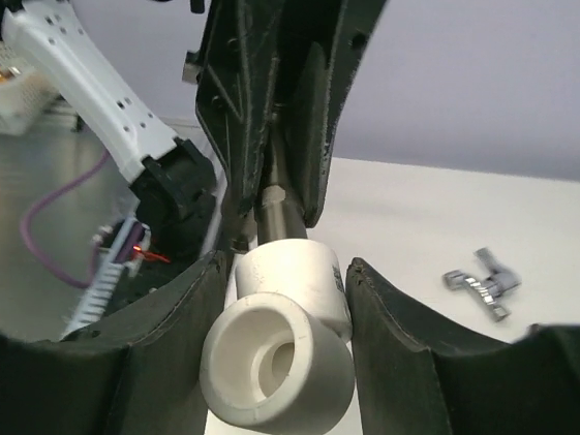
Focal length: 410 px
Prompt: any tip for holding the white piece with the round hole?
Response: grip its sides firmly without squeezing too hard

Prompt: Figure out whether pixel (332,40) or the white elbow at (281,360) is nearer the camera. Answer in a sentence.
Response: The white elbow at (281,360) and pixel (332,40) differ in depth, and the closer of them is the white elbow at (281,360).

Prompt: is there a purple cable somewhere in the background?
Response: yes, on the left

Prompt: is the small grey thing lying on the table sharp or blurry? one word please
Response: blurry

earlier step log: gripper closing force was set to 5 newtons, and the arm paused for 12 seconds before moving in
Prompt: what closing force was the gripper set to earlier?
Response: it was set to 5 newtons.

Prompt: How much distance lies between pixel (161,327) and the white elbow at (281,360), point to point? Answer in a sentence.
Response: The estimated distance from the white elbow at (281,360) to pixel (161,327) is 4.3 cm.

